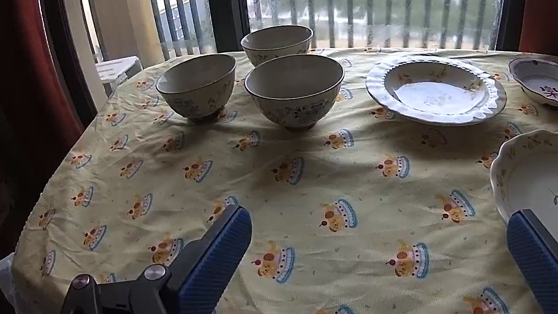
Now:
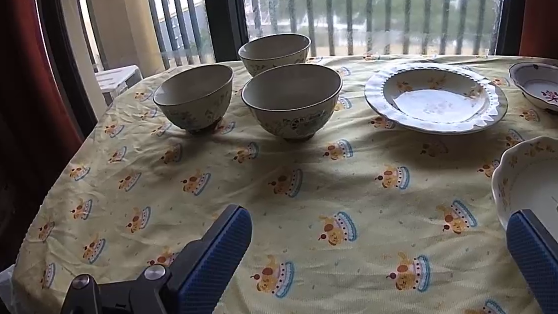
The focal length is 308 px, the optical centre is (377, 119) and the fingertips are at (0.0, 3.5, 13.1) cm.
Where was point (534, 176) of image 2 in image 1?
[532, 168]
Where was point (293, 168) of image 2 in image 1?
[294, 156]
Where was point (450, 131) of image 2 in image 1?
[449, 122]
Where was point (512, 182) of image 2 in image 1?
[510, 173]
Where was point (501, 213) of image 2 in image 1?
[499, 203]
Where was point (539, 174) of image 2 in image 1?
[537, 167]
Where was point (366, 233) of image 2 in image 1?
[366, 221]
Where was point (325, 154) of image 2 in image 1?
[326, 143]
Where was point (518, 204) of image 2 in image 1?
[516, 196]
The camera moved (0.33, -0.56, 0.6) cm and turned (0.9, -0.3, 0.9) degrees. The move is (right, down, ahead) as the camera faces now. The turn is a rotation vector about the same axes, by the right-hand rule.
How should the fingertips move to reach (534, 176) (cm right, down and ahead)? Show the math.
In image 1: (532, 168)
Lens distortion: too large to triangulate
Estimated depth ≈ 31.8 cm
Right of the camera ≈ 18.2 cm
Down from the camera ≈ 6.6 cm
Offset = (right, down, depth) − fingertips = (18.2, 6.6, 31.8) − (0.0, 3.5, 13.1) = (18.2, 3.1, 18.7) cm
Would the fingertips close on that exact spot? no
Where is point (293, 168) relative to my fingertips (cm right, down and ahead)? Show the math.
In image 1: (294, 156)
Lens distortion: small
Without the rotation = (294, 156) rotated by (-0.9, 0.3, -0.9) degrees = (296, 162)
Parallax in y = 162 − 168 = -6 px, too small to triangulate
Estimated depth ≈ 33.5 cm
Right of the camera ≈ -9.5 cm
Down from the camera ≈ 5.5 cm
Offset = (right, down, depth) − fingertips = (-9.5, 5.5, 33.5) − (0.0, 3.5, 13.1) = (-9.5, 2.0, 20.4) cm
Would the fingertips close on that exact spot? no
